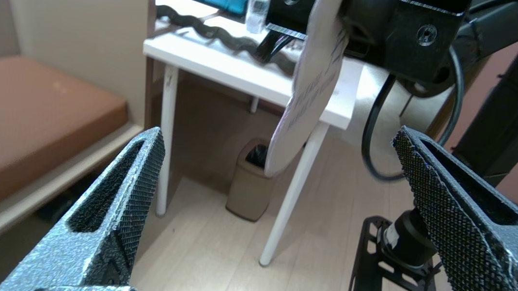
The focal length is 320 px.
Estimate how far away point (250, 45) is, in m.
0.856
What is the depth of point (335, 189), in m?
1.702
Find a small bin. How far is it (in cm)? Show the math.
Location: (252, 186)
Endpoints: (244, 218), (264, 139)
Size in the image = √((264 − 244)² + (218 − 139)²) = 81 px
True size ≈ 35.1 cm
Depth = focal length × true size / size in the image = 320 × 35.1 / 81 = 138.7 cm
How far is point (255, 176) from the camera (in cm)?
123.2
